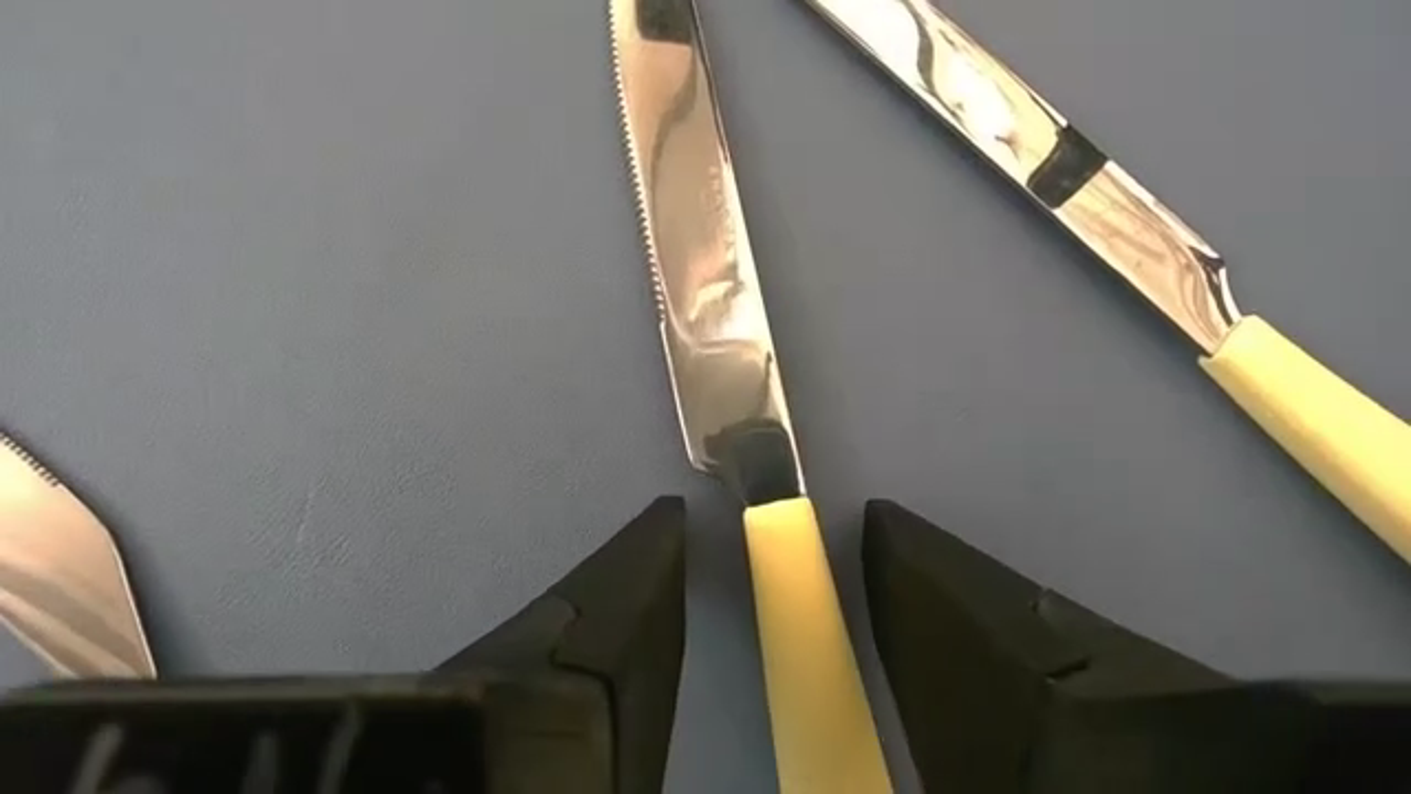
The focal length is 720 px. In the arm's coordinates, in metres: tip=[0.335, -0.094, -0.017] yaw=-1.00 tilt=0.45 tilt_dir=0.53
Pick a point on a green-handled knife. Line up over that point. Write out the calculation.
Green-handled knife: pixel (67, 594)
Going straight down, the gripper lands at: (777, 528)
Gap right in the image: about -0.097 m
Gap up in the image: about -0.008 m
Image right, in the arm's axes = (cos(yaw), sin(yaw)) = (cos(-1.00), sin(-1.00)) = (0.540, -0.841)
Image up, in the arm's axes = (-sin(yaw), cos(yaw)) = (0.841, 0.540)
Move = gap right * image right + gap up * image up = -0.097 * (0.540, -0.841) + (-0.008) * (0.841, 0.540) = (-0.059, 0.077) m
New position = tip + move = (0.335, -0.094) + (-0.059, 0.077) = (0.276, -0.017) m
Distance to move = sqrt((-0.059)^2 + 0.077^2) = 0.097 m
Lined up before moving (within 0.02 m)? 0.097 >= 0.02, so no
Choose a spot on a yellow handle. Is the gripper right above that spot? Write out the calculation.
Yellow handle: pixel (830, 762)
Going straight down, the gripper lands at: (777, 528)
Gap right in the image: about 0.004 m
Gap up in the image: about -0.027 m
Image right, in the arm's axes = (cos(yaw), sin(yaw)) = (cos(-1.00), sin(-1.00)) = (0.540, -0.841)
Image up, in the arm's axes = (-sin(yaw), cos(yaw)) = (0.841, 0.540)
Move = gap right * image right + gap up * image up = 0.004 * (0.540, -0.841) + (-0.027) * (0.841, 0.540) = (-0.021, -0.018) m
New position = tip + move = (0.335, -0.094) + (-0.021, -0.018) = (0.314, -0.112) m
Distance to move = sqrt((-0.021)^2 + (-0.018)^2) = 0.028 m
Lined up (within 0.02 m)? 0.028 >= 0.02, so no
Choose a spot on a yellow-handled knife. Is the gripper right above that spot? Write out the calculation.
Yellow-handled knife: pixel (1345, 437)
Going straight down, the gripper lands at: (777, 528)
Gap right in the image: about 0.072 m
Gap up in the image: about 0.012 m
Image right, in the arm's axes = (cos(yaw), sin(yaw)) = (cos(-1.00), sin(-1.00)) = (0.540, -0.841)
Image up, in the arm's axes = (-sin(yaw), cos(yaw)) = (0.841, 0.540)
Move = gap right * image right + gap up * image up = 0.072 * (0.540, -0.841) + 0.012 * (0.841, 0.540) = (0.049, -0.054) m
New position = tip + move = (0.335, -0.094) + (0.049, -0.054) = (0.384, -0.148) m
Distance to move = sqrt(0.049^2 + (-0.054)^2) = 0.073 m
Lined up (within 0.02 m)? 0.073 >= 0.02, so no
